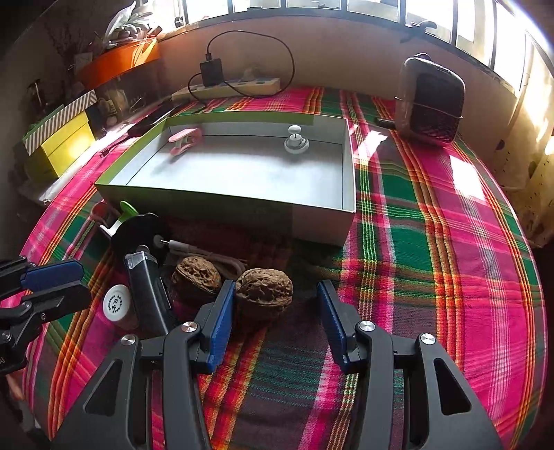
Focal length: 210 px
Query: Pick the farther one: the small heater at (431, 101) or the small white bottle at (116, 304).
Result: My answer is the small heater.
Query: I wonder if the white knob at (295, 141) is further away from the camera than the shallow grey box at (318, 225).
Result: Yes
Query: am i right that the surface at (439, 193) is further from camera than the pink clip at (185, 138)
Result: No
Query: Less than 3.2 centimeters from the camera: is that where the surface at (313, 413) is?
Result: No
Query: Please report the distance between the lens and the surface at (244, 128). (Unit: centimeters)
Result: It's 23.7 centimeters away.
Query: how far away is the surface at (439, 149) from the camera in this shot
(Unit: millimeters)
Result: It's roughly 248 millimeters from the lens.
